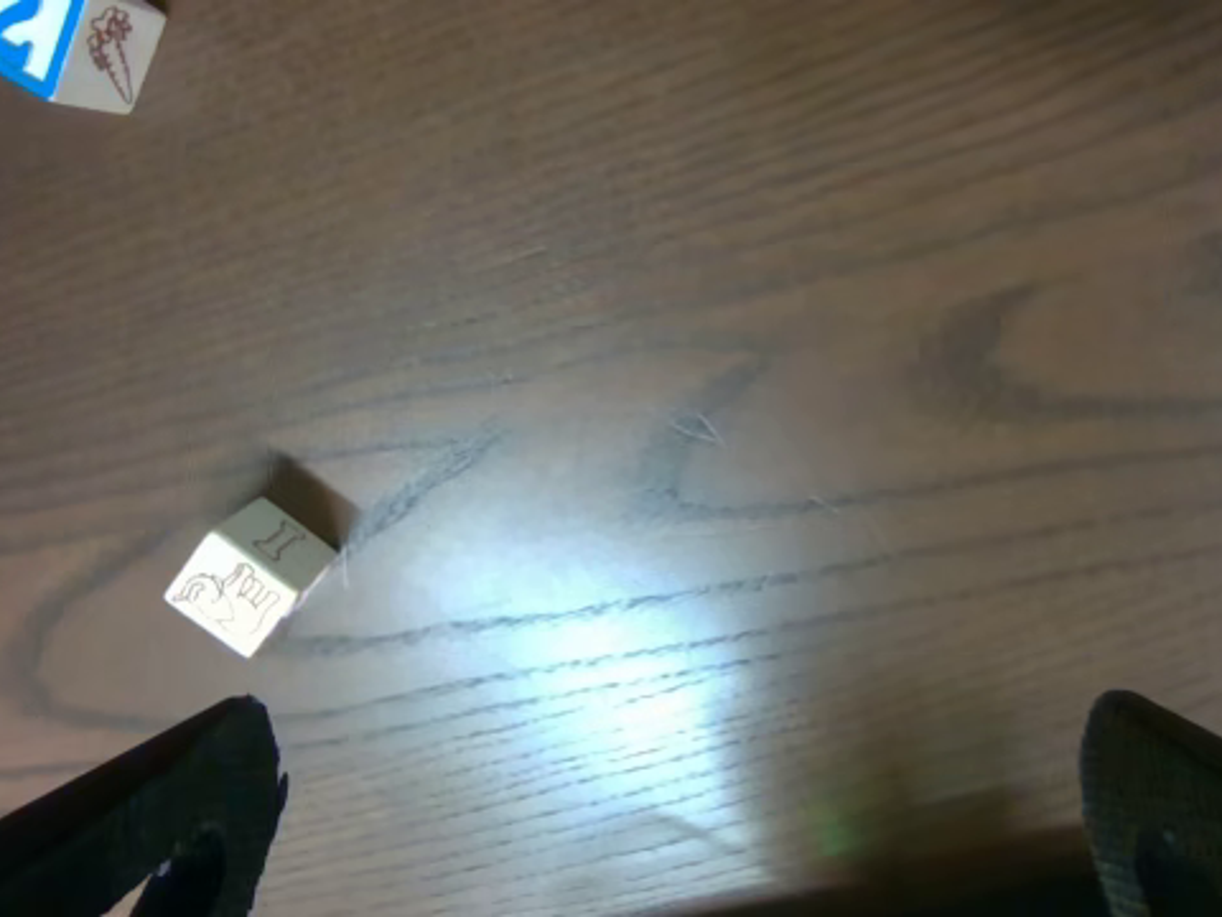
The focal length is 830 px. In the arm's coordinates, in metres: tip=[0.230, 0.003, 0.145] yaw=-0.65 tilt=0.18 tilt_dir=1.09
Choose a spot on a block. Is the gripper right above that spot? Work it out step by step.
Block: at (258, 561)
Going straight down, the gripper lands at: (686, 438)
Offset right in the picture ≈ -0.123 m
Offset up in the picture ≈ -0.032 m
Picture right, in the arm's axes = (cos(yaw), sin(yaw)) = (cos(-0.65), sin(-0.65)) = (0.796, -0.605)
Picture up, in the arm's axes = (-sin(yaw), cos(yaw)) = (0.605, 0.796)
Move = offset right × picture right + offset up × picture up = -0.123 × (0.796, -0.605) + (-0.032) × (0.605, 0.796) = (-0.117, 0.049) m
New position = tip + move = (0.230, 0.003) + (-0.117, 0.049) = (0.113, 0.052) m
Length of the move = √((-0.117)² + 0.049²) = 0.127 m
Lined up (within 0.02 m)? 0.127 ≥ 0.02, so no
